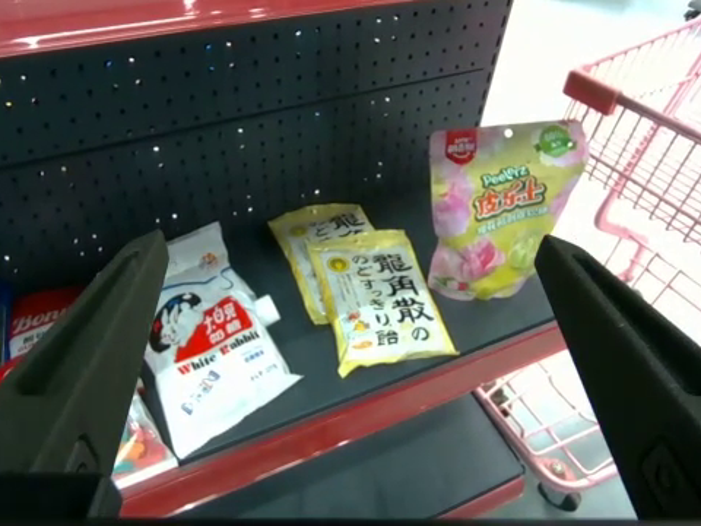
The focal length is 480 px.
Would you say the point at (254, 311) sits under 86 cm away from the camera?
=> Yes
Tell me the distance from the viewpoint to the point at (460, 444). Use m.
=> Roughly 0.874 m
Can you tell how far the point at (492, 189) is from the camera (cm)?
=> Roughly 51.4 cm
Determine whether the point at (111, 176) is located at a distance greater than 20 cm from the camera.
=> Yes
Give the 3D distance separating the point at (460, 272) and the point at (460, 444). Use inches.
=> Roughly 17.7 in
